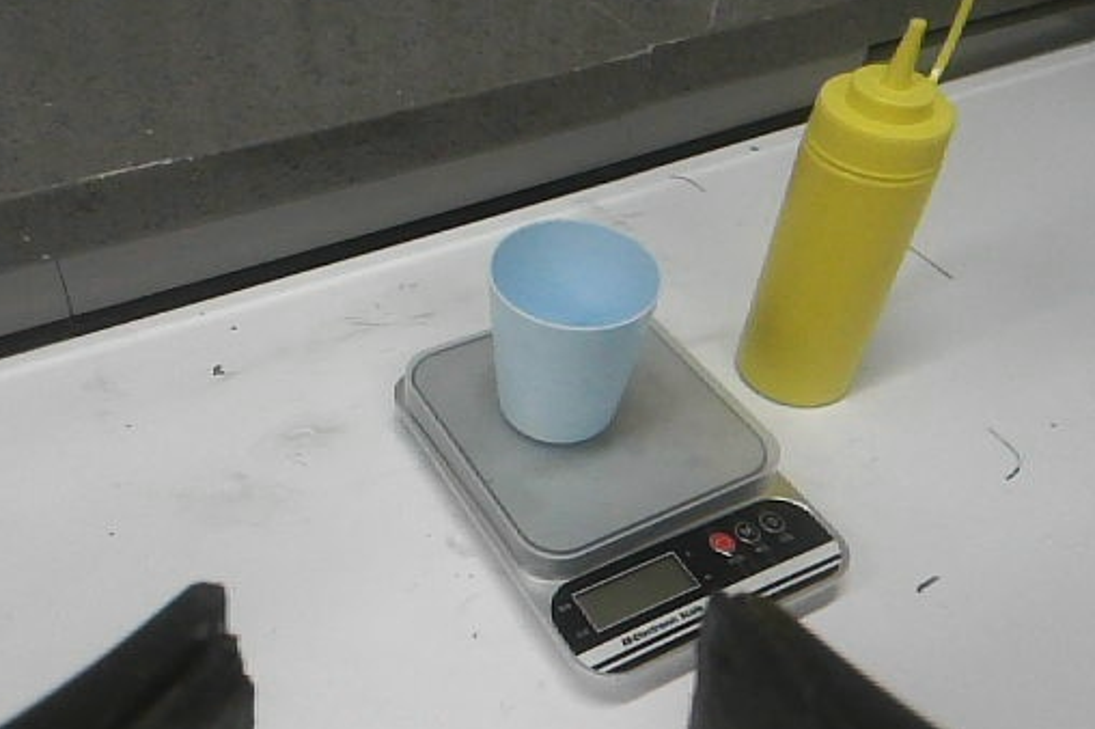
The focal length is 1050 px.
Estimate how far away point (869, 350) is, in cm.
61.0
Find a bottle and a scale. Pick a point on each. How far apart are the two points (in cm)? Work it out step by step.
Bottle: at (882, 121), depth: about 45.0 cm
Scale: at (652, 516), depth: about 46.8 cm
Difference in the image plane: about 19.3 cm
Depth difference = 46.8 - 45.0 = 1.8 cm
Straight-line distance = sqrt(difference in the image plane^2 + depth difference^2) = sqrt(19.3^2 + 1.8^2) = 19.4 cm
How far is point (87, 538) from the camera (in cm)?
49.1
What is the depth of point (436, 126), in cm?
61.6
